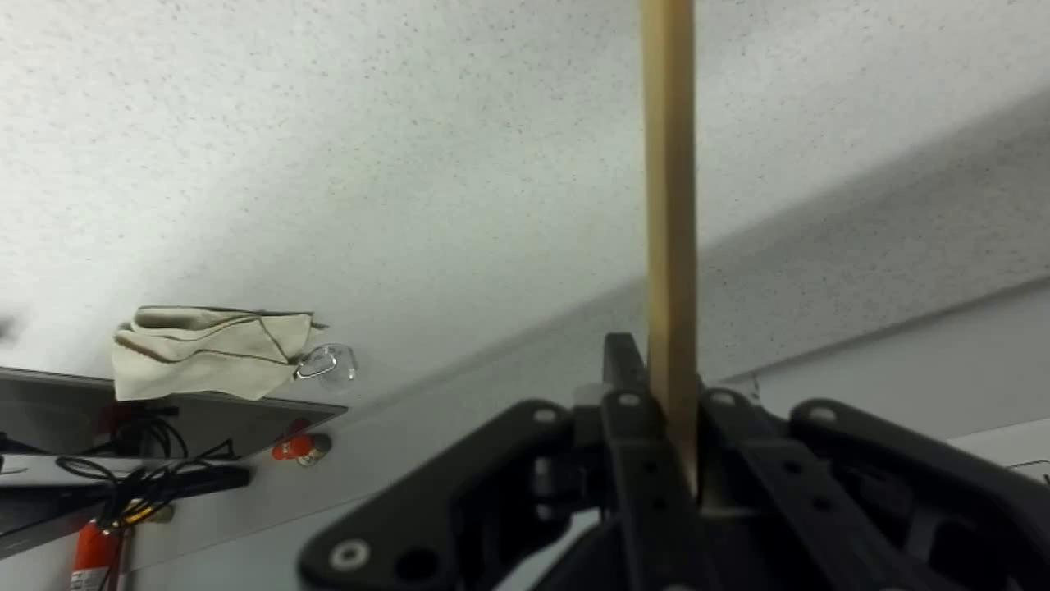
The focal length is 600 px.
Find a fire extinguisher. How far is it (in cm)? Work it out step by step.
Location: (96, 561)
Endpoints: (76, 554), (119, 562)
Apparent span = sqrt((119 - 76)^2 + (562 - 554)^2) = 44 px
Real span: about 7.8 cm
Distance from the camera = focal length * real span / apparent span = 600 * 7.8 / 44 = 106.4 cm
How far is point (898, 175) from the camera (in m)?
0.42
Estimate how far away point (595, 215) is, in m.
0.43
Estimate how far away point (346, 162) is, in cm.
34.3
